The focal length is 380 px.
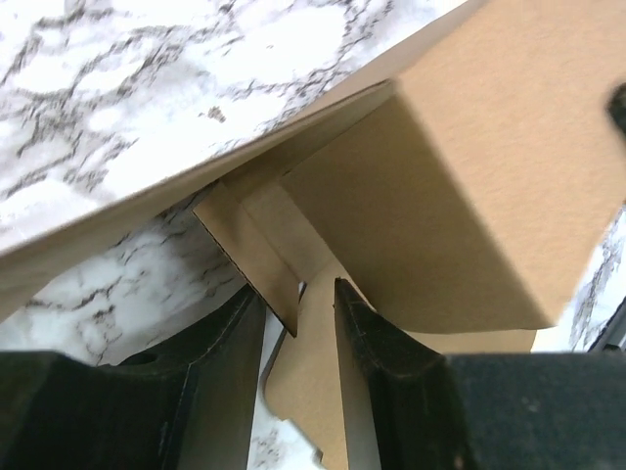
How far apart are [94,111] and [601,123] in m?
0.148

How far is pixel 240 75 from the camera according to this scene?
15.5 centimetres

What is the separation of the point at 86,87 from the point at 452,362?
0.469 feet

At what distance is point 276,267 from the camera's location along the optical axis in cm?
15.8

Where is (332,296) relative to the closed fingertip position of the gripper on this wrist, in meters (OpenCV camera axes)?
(0.014, 0.007, 0.028)

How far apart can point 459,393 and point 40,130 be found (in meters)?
0.141

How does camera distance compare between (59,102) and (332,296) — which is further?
(332,296)

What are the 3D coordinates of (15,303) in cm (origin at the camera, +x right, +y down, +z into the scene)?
(-9.1, 1.9, 11.5)

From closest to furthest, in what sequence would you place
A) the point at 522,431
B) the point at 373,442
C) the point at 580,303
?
the point at 522,431
the point at 373,442
the point at 580,303

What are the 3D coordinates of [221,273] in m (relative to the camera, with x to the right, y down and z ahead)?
(-0.037, 0.013, 0.152)

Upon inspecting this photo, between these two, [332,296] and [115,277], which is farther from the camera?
[332,296]

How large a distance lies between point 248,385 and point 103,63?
11.7 cm

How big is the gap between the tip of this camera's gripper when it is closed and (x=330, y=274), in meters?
0.030

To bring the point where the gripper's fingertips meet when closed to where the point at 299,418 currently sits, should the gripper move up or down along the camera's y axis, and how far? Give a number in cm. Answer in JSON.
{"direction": "down", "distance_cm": 6.1}

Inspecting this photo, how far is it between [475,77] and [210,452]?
0.088 m

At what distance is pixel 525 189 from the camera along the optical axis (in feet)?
0.252

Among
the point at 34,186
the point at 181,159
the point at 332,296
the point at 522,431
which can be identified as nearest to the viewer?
the point at 522,431

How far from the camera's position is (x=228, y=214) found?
0.146 m

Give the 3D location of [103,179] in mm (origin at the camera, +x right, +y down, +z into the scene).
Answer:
(-73, -20, 130)

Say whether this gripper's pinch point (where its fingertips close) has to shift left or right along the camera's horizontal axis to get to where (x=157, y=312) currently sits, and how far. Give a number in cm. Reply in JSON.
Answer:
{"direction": "left", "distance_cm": 5.1}

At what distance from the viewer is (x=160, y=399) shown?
0.164ft

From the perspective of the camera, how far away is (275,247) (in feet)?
0.535

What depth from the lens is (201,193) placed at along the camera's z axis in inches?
5.81

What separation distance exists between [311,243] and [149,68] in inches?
3.65

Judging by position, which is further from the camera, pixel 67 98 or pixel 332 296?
pixel 332 296

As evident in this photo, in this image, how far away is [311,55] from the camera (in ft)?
0.569

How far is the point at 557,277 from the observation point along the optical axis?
0.076 m
